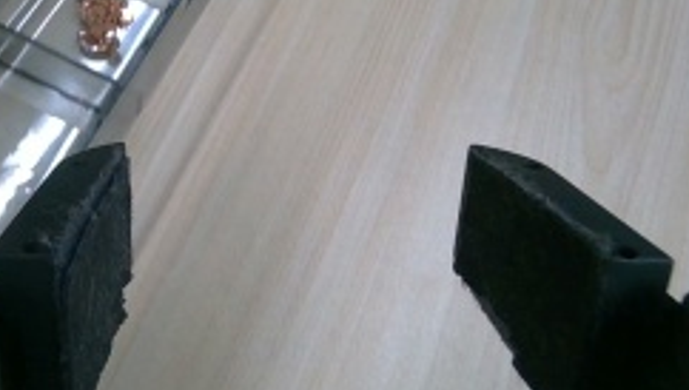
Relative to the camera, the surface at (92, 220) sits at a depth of eight centimetres.
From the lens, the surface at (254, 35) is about twenty-one centimetres away.
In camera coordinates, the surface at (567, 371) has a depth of eight centimetres.
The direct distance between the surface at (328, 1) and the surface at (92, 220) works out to seventeen centimetres.
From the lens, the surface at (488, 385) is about twenty centimetres away.
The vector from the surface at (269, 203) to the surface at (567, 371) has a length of thirteen centimetres.
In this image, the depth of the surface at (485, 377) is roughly twenty centimetres.
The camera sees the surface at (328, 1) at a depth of twenty-three centimetres.
